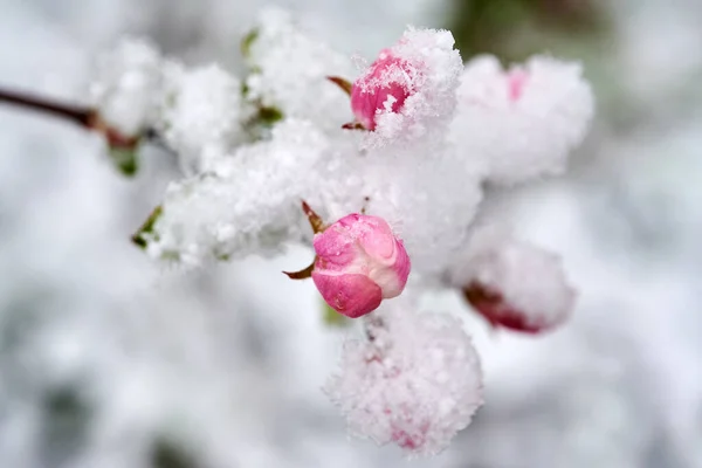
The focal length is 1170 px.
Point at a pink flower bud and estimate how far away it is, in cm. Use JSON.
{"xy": [515, 311], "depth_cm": 16.2}
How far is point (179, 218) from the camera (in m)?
0.13
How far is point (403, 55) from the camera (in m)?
0.12
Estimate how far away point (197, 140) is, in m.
0.15
